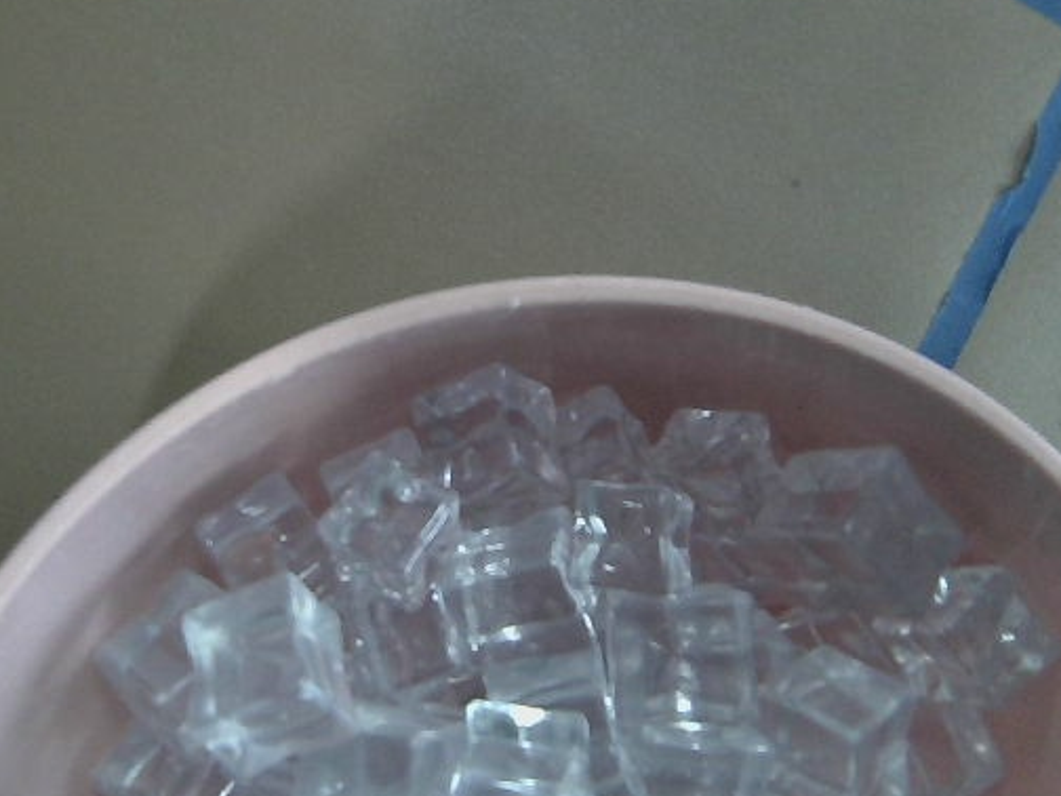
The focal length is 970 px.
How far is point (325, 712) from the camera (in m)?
0.162
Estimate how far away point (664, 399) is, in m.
0.181
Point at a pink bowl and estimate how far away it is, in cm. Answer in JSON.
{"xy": [11, 721], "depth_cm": 15.6}
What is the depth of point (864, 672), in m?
0.176
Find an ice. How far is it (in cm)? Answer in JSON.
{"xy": [264, 645], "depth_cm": 16.0}
